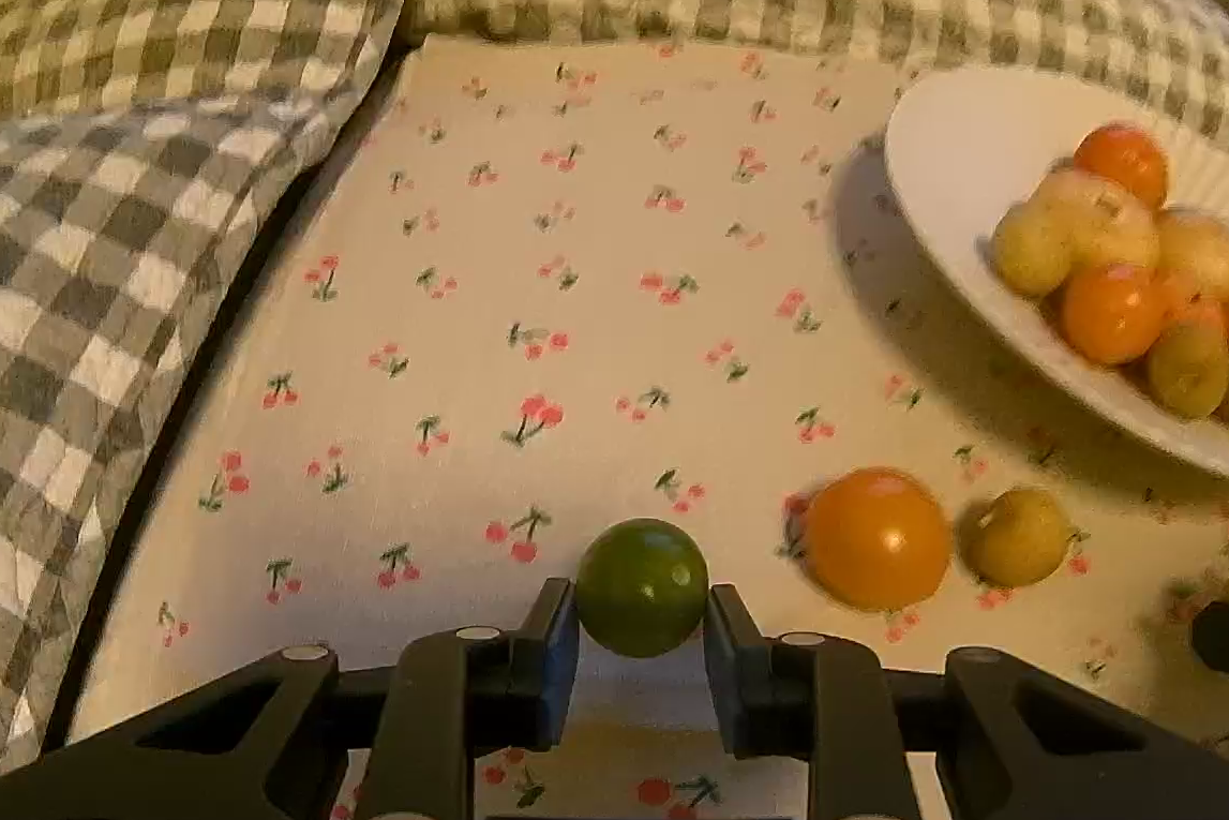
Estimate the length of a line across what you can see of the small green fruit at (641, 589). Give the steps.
Real size ≈ 2.7 cm
Opposite edges: (641, 518), (641, 659)
Apparent size = 659 - 518 = 141 px
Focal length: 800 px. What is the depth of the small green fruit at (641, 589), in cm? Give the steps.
Distance from the camera = focal length × real size / apparent size = 800 × 2.7 / 141 = 15.3 cm
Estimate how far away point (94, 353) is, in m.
0.172
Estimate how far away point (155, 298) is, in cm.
18.7
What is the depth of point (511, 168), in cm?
28.3
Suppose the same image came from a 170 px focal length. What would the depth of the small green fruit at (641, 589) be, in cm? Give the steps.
Distance from the camera = focal length × real size / apparent size = 170 × 2.7 / 141 = 3.3 cm
